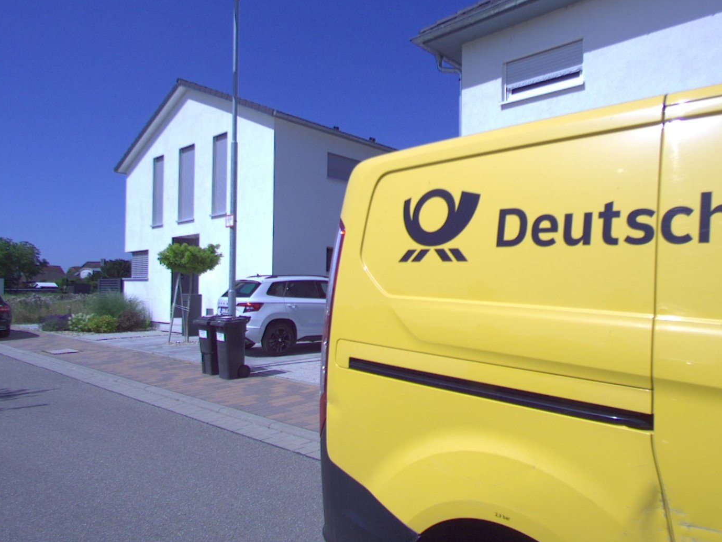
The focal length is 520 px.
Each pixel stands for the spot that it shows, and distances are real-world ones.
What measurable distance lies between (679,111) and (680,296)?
1.47 feet

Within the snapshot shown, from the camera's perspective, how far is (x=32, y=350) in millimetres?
12294

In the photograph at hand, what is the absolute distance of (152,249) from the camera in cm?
1802

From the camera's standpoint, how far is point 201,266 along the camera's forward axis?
12686mm

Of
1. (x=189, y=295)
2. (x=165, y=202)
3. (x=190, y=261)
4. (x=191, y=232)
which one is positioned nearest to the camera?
(x=190, y=261)

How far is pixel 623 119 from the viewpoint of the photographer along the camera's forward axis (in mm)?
1282

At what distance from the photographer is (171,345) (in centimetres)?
1278

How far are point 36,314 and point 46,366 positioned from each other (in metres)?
12.0

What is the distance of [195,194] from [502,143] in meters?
15.3

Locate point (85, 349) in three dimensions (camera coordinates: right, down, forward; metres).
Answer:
(-6.27, 1.74, 12.24)

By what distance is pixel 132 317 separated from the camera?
1678cm

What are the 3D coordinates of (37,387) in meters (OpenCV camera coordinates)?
(-4.75, 1.66, 7.93)

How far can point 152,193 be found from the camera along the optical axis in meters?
18.2

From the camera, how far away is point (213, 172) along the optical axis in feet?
50.8

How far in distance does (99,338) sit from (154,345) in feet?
8.52

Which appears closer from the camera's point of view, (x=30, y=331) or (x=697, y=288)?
(x=697, y=288)

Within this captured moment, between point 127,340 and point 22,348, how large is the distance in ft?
7.47

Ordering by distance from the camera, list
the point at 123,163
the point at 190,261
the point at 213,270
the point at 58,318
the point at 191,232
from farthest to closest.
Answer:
1. the point at 58,318
2. the point at 123,163
3. the point at 191,232
4. the point at 213,270
5. the point at 190,261

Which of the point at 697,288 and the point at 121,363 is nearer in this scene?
the point at 697,288

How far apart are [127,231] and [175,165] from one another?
4.03 meters

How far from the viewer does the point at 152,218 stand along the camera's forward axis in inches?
714

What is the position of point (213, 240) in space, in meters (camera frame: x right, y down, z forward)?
(-4.21, -0.85, 15.26)

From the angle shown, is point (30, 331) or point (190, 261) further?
point (30, 331)
